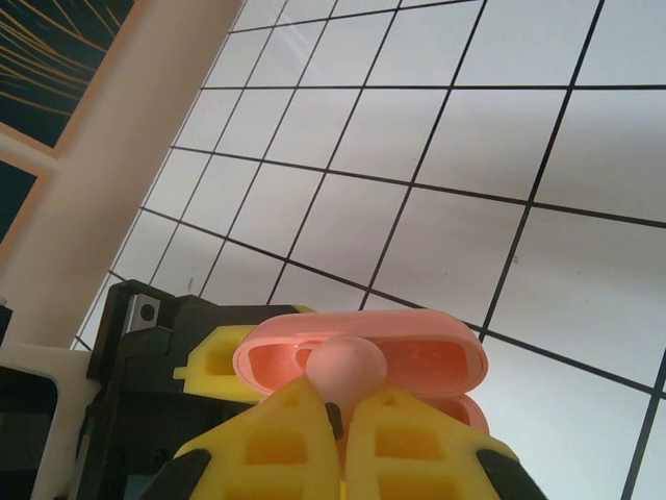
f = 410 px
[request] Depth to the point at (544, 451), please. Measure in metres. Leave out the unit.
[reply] 0.247
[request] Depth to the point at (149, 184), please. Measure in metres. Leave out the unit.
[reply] 0.606
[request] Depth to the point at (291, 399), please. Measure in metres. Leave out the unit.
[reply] 0.081
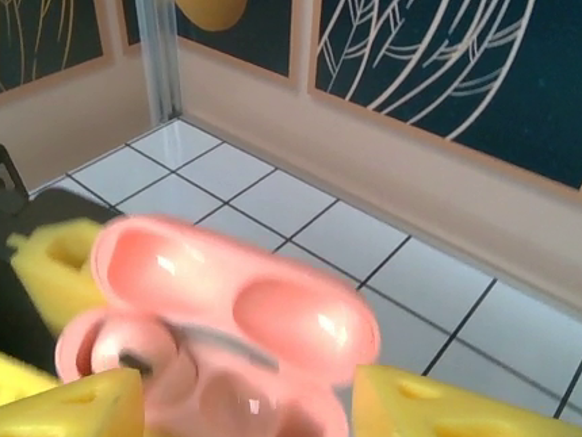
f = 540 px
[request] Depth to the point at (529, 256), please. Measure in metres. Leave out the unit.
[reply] 0.587
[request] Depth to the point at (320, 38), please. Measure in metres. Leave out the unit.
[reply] 0.621
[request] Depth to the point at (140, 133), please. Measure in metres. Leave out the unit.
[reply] 0.829
